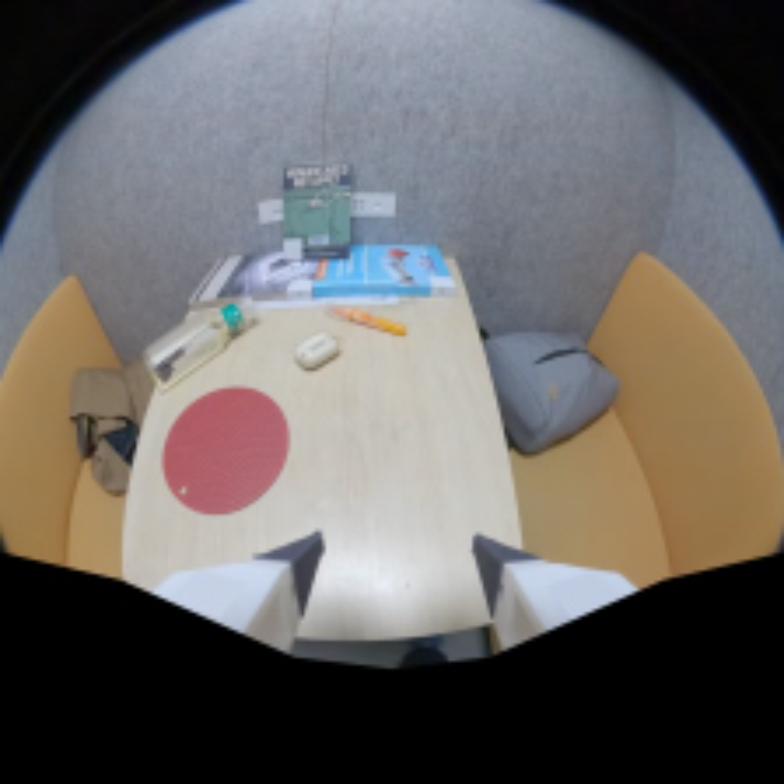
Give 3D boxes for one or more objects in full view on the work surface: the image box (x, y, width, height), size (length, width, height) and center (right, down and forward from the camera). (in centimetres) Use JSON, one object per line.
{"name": "white earbud case", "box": [294, 332, 46, 39], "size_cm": [5.7, 3.7, 2.7], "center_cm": [-10.2, -5.1, 40.4]}

